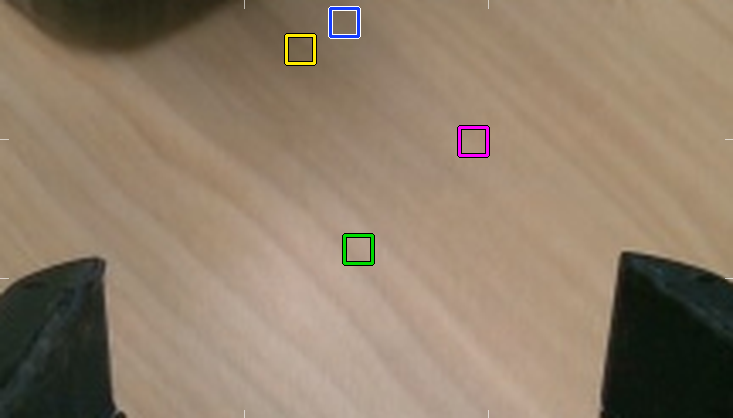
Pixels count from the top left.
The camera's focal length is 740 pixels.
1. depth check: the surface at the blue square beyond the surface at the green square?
yes
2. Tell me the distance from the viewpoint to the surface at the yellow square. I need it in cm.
23.4 cm
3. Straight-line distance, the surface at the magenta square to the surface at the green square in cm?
6.0 cm
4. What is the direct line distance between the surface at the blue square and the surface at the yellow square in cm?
2.2 cm
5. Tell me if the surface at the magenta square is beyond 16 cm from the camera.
yes
